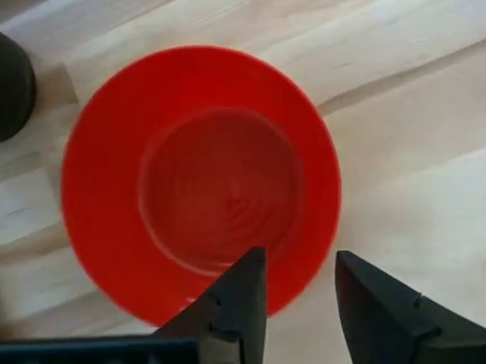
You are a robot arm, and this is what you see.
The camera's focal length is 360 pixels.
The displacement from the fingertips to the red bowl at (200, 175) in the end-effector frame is 4.8 cm left, 0.5 cm up and 8.5 cm forward.
